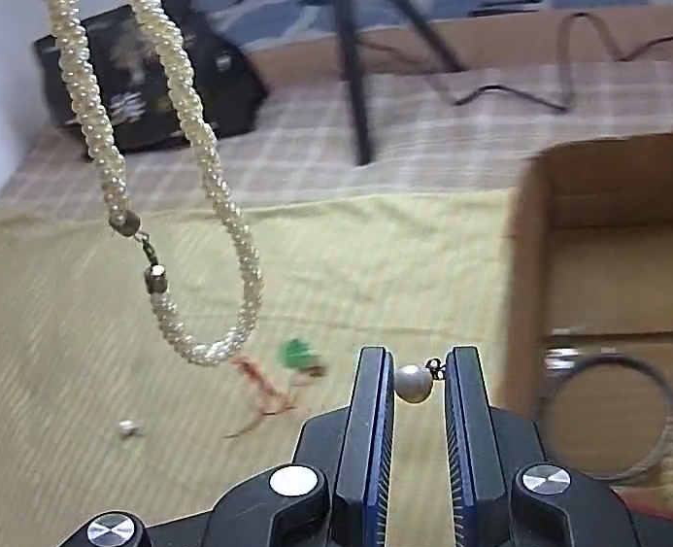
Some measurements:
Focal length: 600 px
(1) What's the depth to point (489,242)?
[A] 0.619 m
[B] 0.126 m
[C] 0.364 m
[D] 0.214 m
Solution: C
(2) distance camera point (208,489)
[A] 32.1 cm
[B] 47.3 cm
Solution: A
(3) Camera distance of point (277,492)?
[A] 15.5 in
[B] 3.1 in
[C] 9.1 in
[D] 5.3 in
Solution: B
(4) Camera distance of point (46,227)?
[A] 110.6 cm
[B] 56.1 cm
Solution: B
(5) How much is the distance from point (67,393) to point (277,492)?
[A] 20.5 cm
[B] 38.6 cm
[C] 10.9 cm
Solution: B
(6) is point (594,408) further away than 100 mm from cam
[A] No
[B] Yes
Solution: B
